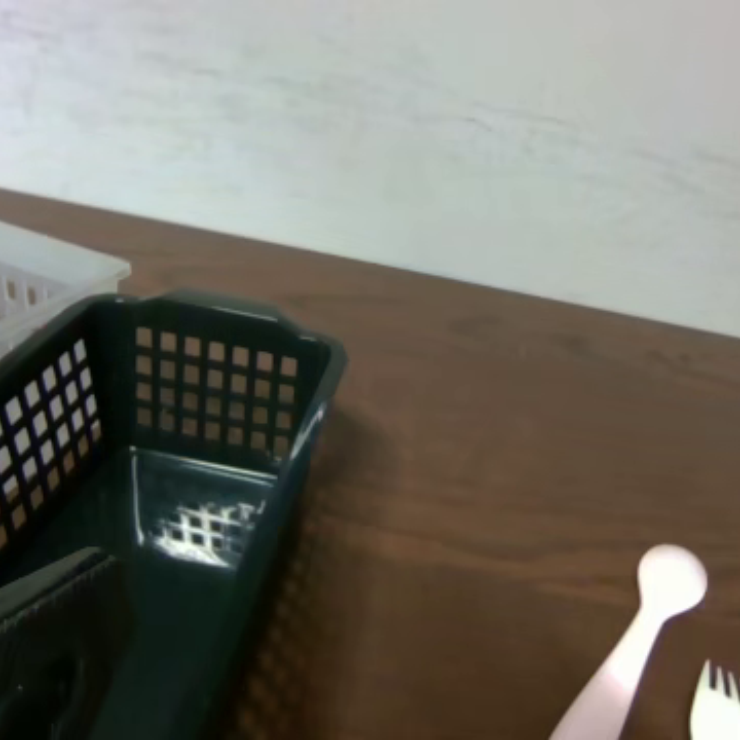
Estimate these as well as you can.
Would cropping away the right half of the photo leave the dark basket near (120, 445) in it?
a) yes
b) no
a)
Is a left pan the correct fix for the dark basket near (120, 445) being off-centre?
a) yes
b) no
a)
